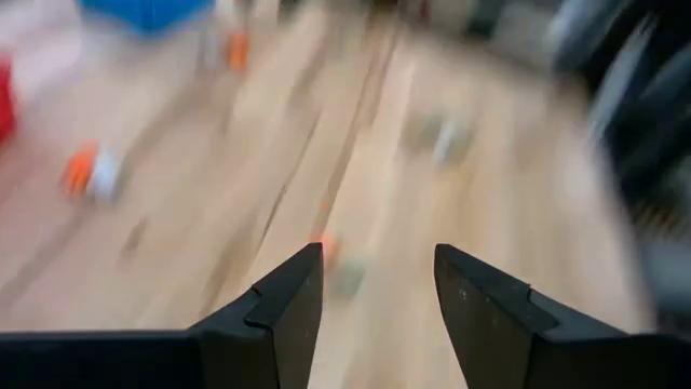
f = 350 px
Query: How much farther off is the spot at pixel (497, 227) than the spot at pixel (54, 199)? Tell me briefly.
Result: My estimate is 10.5 cm.
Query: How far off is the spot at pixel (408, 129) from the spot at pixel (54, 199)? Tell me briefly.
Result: About 33.8 cm, straight-line.
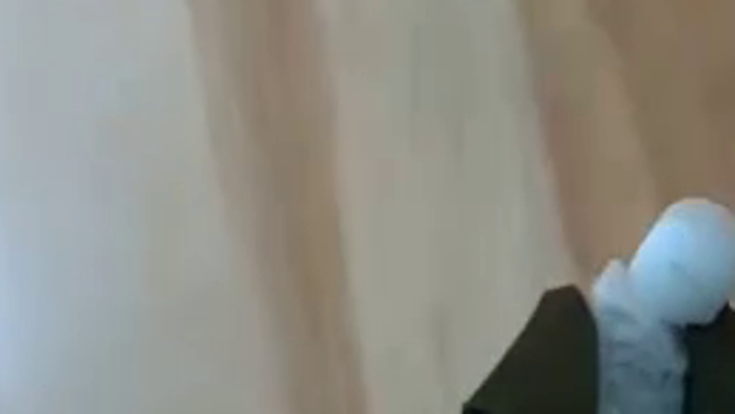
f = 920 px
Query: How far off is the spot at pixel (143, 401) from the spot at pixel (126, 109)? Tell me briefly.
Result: About 5.0 cm, straight-line.
